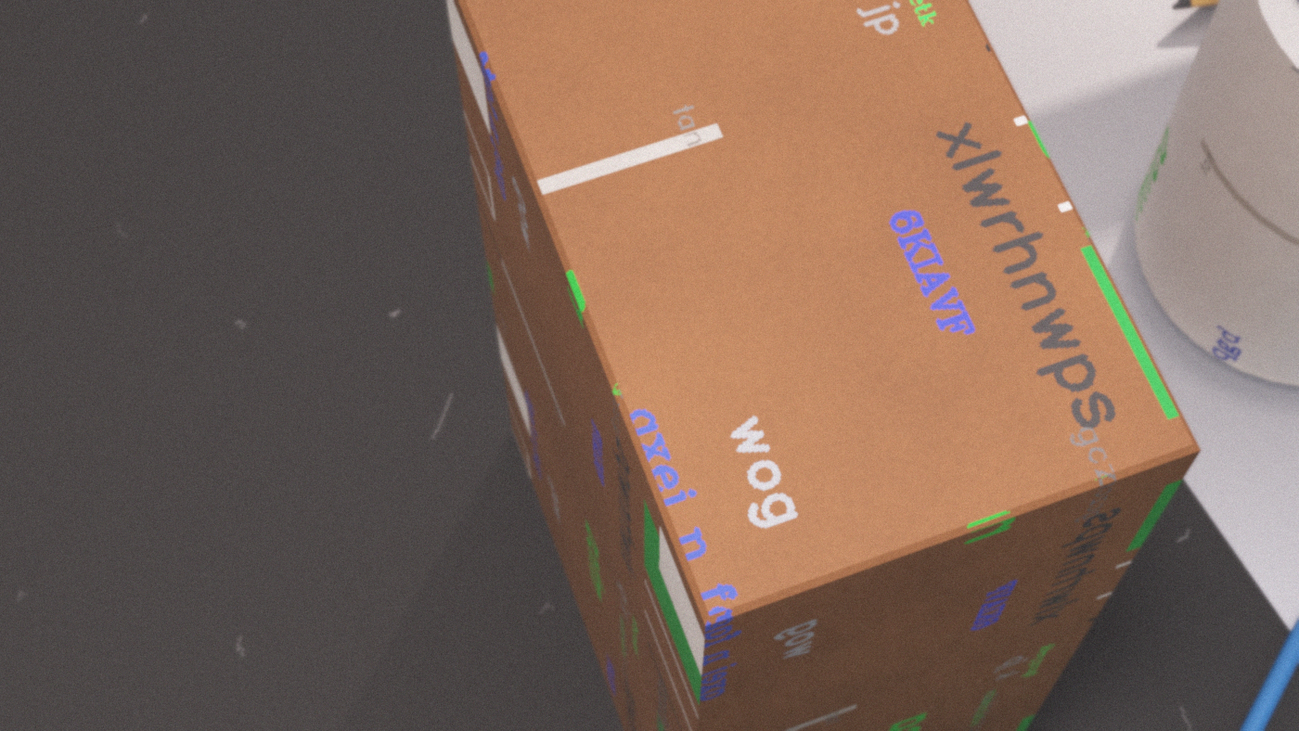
How far from the camera would you say the spot at pixel [92, 370] is?
Answer: 0.432 metres
How far from the camera would you say the spot at pixel [0, 564] is?
Answer: 0.415 metres
How far from the camera would you say the spot at pixel [1206, 217] is?
Answer: 0.396 metres
How far from the camera would you say the spot at pixel [1190, 458] is?
Answer: 0.251 metres
